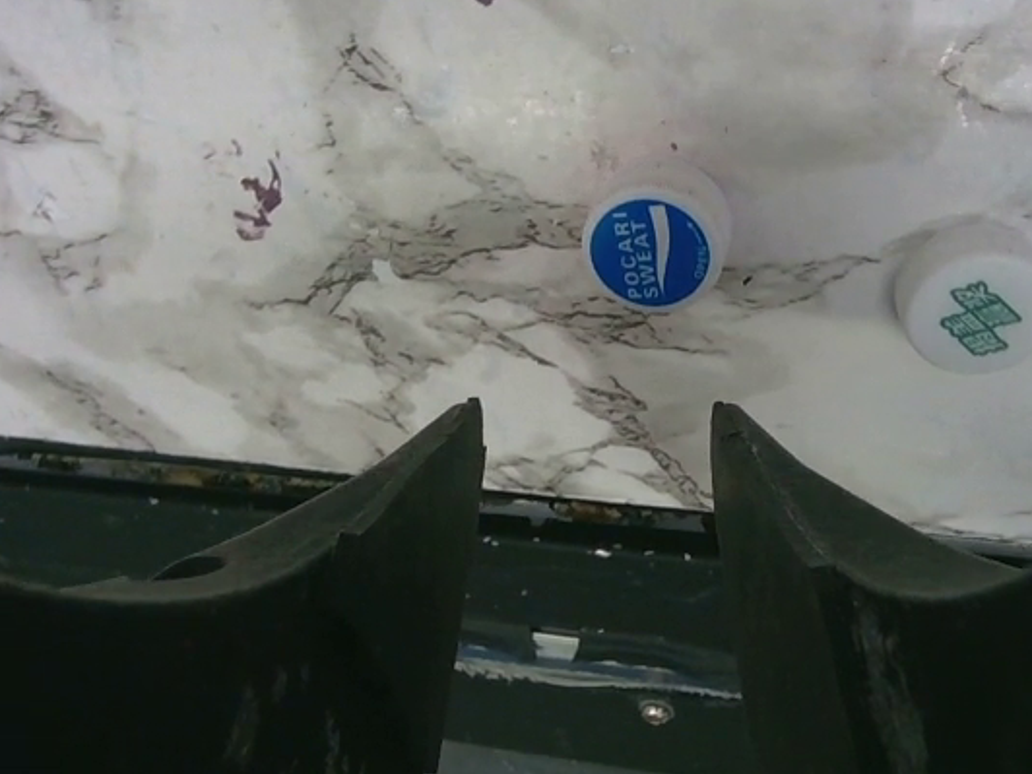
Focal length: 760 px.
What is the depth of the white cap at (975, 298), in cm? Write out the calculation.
True size ≈ 3.2 cm
Edges: (944, 229), (1006, 367)
Size in pixels = √((1006 − 944)² + (367 − 229)²) = 151 px
Distance = focal length × true size ÷ size in pixels = 760 × 3.2 ÷ 151 = 16.1 cm
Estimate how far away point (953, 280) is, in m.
0.150
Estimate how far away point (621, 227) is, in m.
0.154
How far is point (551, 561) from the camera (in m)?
0.242
